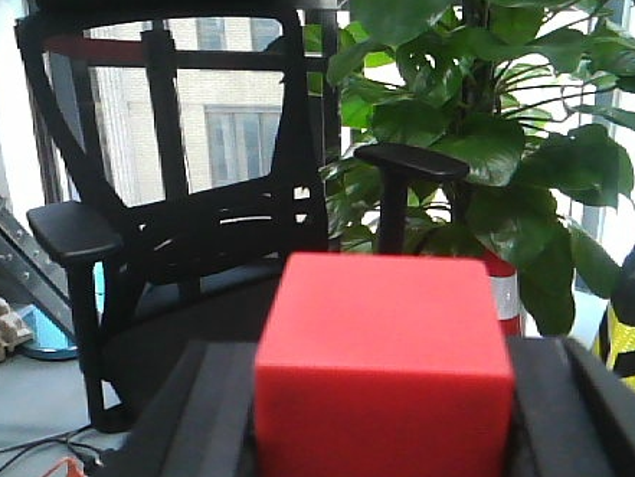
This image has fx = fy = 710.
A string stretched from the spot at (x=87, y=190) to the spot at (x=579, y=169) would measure 0.85 metres.
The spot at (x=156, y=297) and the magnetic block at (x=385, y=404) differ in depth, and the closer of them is the magnetic block at (x=385, y=404).
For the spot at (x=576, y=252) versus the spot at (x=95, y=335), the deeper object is the spot at (x=576, y=252).
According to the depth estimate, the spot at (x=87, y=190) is 1.17 metres from the camera.
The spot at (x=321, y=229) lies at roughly 1.38 metres from the camera.
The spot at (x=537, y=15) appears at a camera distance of 1.31 metres.
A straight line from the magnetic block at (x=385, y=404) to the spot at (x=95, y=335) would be 1.02 metres long.
